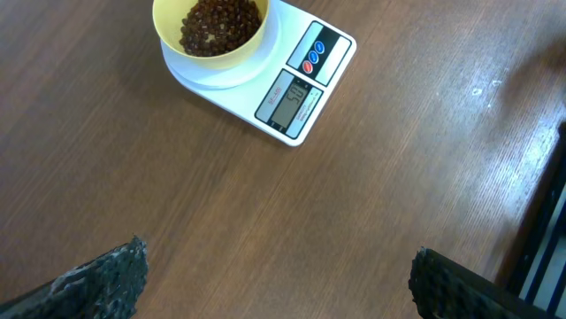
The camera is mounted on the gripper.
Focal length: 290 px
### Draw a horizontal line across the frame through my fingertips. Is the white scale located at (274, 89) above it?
yes

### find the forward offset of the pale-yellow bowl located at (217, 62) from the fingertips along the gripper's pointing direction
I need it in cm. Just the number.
23.2

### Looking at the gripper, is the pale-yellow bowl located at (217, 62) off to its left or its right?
left

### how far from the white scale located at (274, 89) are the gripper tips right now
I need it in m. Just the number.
0.262

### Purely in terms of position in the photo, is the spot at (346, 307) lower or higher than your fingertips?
lower

